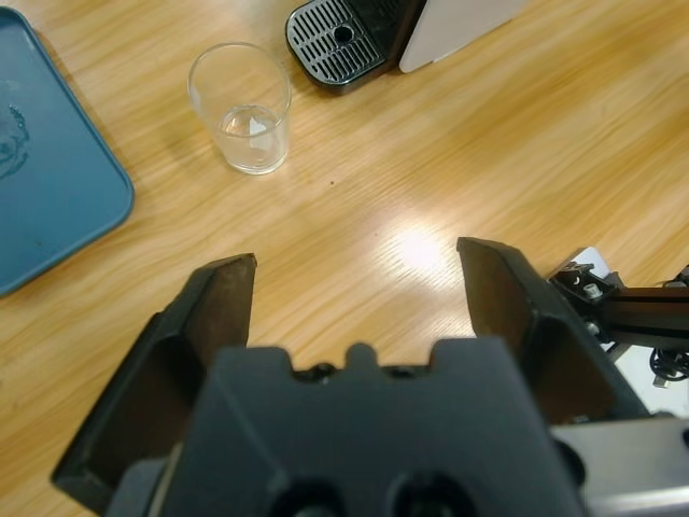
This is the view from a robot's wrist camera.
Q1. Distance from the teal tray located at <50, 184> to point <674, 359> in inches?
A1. Roughly 22.4 inches.

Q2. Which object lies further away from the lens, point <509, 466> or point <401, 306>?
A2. Point <401, 306>.

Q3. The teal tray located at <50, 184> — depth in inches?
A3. Roughly 10.9 inches.

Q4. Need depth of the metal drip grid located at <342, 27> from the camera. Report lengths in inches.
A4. Roughly 12.0 inches.

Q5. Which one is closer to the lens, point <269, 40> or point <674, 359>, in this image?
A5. Point <674, 359>.

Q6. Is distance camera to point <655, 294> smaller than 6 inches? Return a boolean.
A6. False

